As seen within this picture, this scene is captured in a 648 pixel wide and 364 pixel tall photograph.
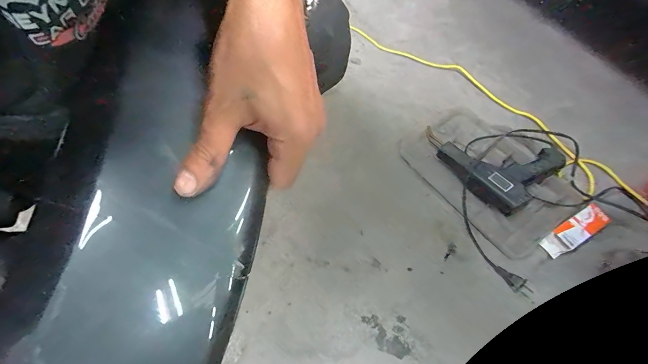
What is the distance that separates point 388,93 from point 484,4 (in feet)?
2.042

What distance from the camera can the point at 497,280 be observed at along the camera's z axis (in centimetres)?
49.8

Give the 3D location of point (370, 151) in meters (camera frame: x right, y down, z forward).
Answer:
(0.100, -0.066, 0.651)

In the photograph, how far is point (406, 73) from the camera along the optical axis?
794 mm

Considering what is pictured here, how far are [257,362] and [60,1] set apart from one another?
18.43 inches

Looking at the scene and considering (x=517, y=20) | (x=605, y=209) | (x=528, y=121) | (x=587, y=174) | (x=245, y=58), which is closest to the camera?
(x=245, y=58)

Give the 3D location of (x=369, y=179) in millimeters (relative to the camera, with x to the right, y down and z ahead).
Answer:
(93, -5, 616)

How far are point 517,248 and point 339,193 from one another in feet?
1.057

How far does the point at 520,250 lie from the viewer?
51.4cm

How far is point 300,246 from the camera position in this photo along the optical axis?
21.47 inches

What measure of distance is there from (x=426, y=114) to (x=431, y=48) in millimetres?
286

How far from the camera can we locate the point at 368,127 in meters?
0.681

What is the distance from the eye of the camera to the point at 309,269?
20.74 inches

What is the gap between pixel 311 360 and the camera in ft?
1.485

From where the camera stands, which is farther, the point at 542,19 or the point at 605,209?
the point at 542,19

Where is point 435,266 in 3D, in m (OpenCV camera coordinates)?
(0.190, 0.144, 0.517)

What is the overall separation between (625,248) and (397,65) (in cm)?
60.2

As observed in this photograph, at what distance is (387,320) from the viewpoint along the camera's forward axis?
47.8 cm

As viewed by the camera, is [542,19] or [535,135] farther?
[542,19]

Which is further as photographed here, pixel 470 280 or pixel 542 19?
pixel 542 19

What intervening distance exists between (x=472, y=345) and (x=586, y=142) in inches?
19.78

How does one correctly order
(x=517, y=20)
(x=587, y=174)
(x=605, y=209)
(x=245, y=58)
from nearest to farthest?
(x=245, y=58), (x=605, y=209), (x=587, y=174), (x=517, y=20)

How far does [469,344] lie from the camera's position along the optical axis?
0.452 metres
